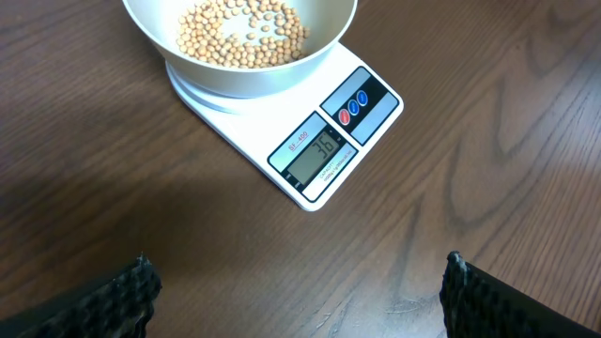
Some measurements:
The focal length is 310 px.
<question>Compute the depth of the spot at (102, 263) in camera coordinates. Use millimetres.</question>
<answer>234 mm</answer>
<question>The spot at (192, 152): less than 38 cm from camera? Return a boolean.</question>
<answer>True</answer>
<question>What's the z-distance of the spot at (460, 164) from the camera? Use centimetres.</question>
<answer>30.8 cm</answer>
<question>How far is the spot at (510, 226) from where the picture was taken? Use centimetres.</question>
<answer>29.2 cm</answer>
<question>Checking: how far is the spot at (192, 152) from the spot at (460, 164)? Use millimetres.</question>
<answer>261 mm</answer>
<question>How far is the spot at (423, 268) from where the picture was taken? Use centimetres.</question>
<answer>26.7 cm</answer>
